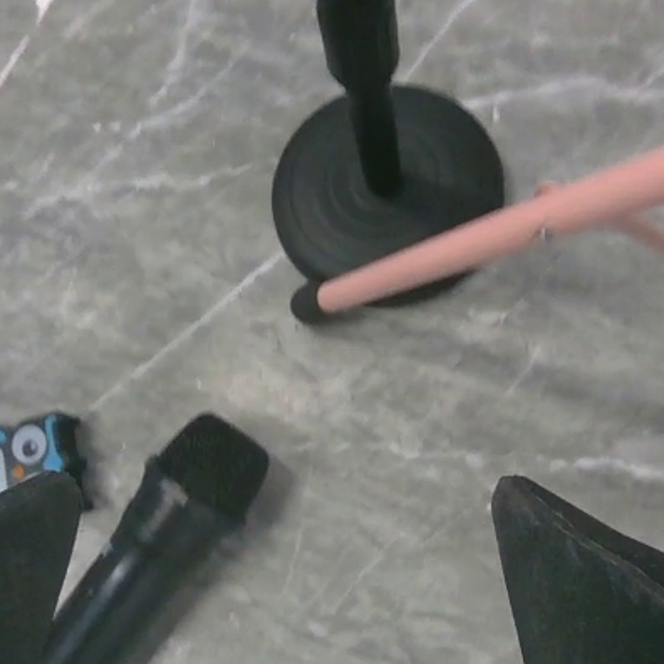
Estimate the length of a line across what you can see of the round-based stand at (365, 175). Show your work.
True span ≈ 10.5 cm
Opposite edges: (274, 214), (482, 126)
Apparent span = √((482 − 274)² + (214 − 126)²) = 226 px
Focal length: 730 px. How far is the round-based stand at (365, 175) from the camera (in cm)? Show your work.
Distance = focal length × true span / apparent span = 730 × 10.5 / 226 = 33.9 cm
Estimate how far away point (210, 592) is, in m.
0.332
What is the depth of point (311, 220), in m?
0.341
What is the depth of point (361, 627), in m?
0.318
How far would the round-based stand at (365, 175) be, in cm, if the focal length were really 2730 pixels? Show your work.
Distance = focal length × true span / apparent span = 2730 × 10.5 / 226 = 126.8 cm
